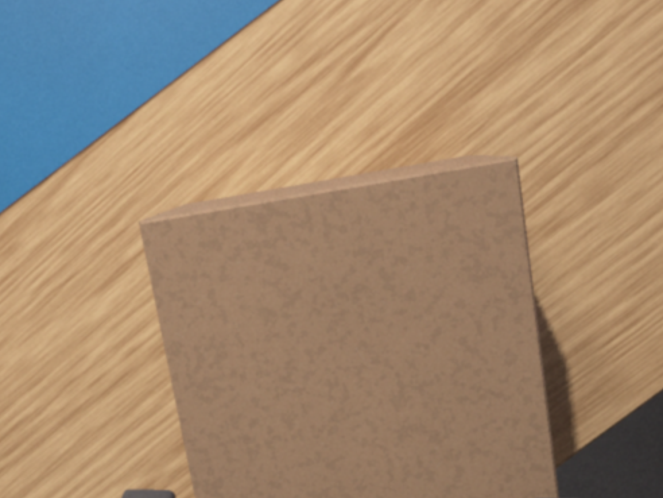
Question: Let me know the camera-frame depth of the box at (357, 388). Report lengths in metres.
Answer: 0.21 m

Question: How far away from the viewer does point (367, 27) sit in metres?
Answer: 0.26 m

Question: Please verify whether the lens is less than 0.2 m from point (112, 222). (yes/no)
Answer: No

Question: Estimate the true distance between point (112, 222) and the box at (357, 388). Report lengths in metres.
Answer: 0.12 m

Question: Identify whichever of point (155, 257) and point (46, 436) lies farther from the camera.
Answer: Point (46, 436)

